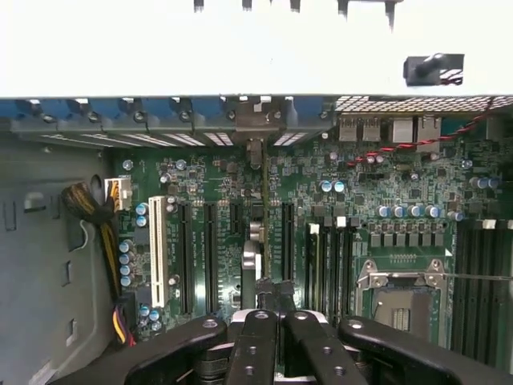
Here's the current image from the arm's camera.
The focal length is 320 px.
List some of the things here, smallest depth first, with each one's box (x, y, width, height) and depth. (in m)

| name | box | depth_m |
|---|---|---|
| black cable bundle | [61, 182, 60, 118] | 0.180 |
| white expansion slot | [148, 197, 21, 110] | 0.237 |
| blue capacitor | [135, 203, 14, 13] | 0.242 |
| blue capacitor | [136, 216, 11, 12] | 0.243 |
| blue capacitor | [119, 253, 12, 12] | 0.244 |
| blue capacitor | [119, 240, 14, 13] | 0.244 |
| blue capacitor | [119, 265, 12, 11] | 0.244 |
| blue capacitor | [333, 180, 12, 13] | 0.245 |
| blue capacitor | [120, 276, 11, 11] | 0.245 |
| blue capacitor | [320, 180, 12, 12] | 0.246 |
| blue capacitor | [392, 205, 12, 13] | 0.247 |
| green motherboard | [111, 128, 402, 219] | 0.247 |
| blue capacitor | [408, 205, 13, 12] | 0.247 |
| blue capacitor | [425, 205, 15, 13] | 0.248 |
| blue capacitor | [376, 205, 13, 13] | 0.248 |
| blue capacitor | [488, 178, 12, 10] | 0.249 |
| blue capacitor | [139, 306, 11, 11] | 0.249 |
| blue capacitor | [149, 310, 11, 12] | 0.250 |
| blue capacitor | [447, 211, 17, 10] | 0.250 |
| blue capacitor | [151, 321, 11, 10] | 0.255 |

